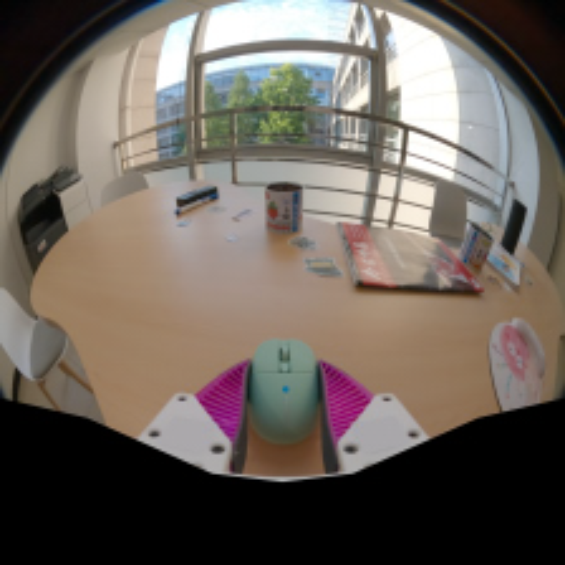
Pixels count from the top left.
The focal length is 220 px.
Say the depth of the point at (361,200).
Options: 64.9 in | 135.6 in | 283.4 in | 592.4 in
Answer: 64.9 in
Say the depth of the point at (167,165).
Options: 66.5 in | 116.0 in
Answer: 66.5 in
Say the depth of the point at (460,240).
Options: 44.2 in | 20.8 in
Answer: 44.2 in
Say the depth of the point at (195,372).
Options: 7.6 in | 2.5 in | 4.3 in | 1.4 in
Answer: 7.6 in
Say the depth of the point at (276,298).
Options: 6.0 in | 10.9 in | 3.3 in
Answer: 10.9 in
